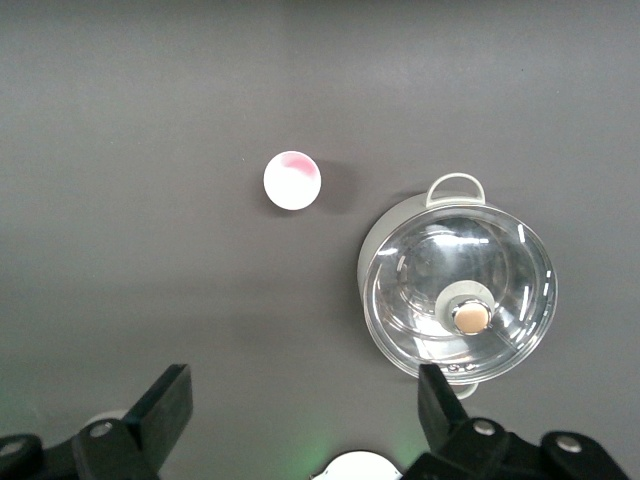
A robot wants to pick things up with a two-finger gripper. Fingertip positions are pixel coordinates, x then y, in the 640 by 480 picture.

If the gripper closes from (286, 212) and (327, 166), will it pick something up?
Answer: Yes

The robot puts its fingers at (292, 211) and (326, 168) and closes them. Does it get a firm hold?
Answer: Yes

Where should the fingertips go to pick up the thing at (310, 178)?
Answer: [[273, 153], [296, 211]]

